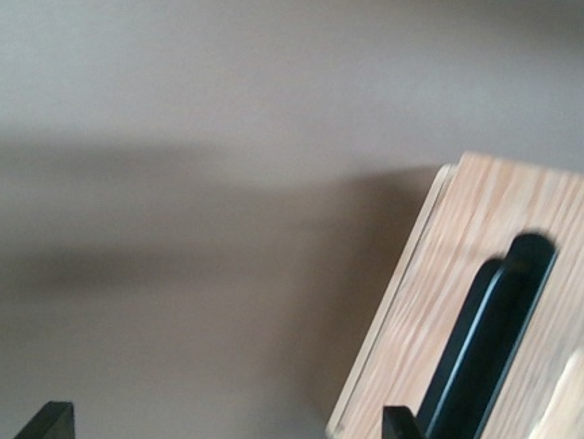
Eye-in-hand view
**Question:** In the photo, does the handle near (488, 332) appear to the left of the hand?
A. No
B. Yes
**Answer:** A. No

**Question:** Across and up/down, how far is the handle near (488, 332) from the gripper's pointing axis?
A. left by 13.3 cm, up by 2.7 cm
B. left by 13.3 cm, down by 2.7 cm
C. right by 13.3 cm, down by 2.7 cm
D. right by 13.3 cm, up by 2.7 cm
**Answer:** C. right by 13.3 cm, down by 2.7 cm

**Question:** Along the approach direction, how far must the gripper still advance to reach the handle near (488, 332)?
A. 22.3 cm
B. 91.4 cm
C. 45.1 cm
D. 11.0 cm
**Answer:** D. 11.0 cm

